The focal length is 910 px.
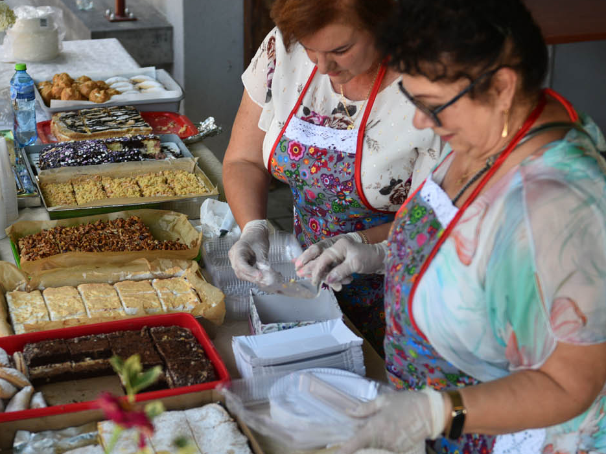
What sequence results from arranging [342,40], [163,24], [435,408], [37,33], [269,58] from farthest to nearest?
[163,24]
[37,33]
[269,58]
[342,40]
[435,408]

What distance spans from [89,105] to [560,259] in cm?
253

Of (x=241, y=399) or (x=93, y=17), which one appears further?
(x=93, y=17)

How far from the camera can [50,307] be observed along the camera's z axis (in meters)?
2.23

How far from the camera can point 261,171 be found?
2709 mm

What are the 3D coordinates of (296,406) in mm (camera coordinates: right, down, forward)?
(-12, 336, 1700)

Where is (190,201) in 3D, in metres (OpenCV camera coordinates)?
(-0.36, -0.08, 2.91)

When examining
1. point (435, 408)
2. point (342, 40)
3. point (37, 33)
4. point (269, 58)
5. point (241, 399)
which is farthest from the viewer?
point (37, 33)

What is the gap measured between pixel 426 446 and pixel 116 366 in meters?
0.81

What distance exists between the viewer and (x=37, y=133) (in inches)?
136

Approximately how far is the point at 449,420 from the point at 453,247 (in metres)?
0.32

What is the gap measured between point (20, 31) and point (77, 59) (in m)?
0.31

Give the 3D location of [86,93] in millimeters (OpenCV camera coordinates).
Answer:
(-886, -548, 3680)

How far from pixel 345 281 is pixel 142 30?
11.7 feet

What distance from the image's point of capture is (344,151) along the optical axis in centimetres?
240

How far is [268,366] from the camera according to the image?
1963 millimetres

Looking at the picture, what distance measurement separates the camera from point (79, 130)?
11.1ft

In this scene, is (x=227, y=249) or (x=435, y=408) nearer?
(x=435, y=408)

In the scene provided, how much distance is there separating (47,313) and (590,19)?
13.2ft

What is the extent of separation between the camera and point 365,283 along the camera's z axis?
2.52 metres

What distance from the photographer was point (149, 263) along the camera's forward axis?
2.47 m

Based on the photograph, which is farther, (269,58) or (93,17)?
(93,17)

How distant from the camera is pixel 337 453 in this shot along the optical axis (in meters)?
1.58
